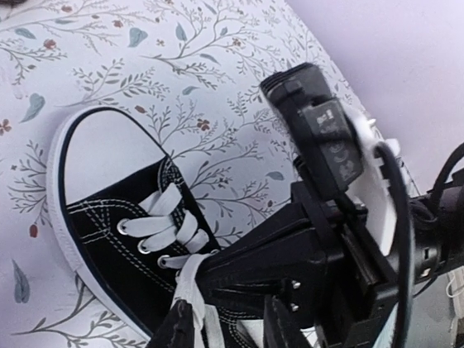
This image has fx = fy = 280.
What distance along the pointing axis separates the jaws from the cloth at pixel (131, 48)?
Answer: Approximately 20.6 cm
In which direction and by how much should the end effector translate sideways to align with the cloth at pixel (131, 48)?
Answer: Left: 9.3 cm
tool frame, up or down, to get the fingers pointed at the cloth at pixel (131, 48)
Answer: Up
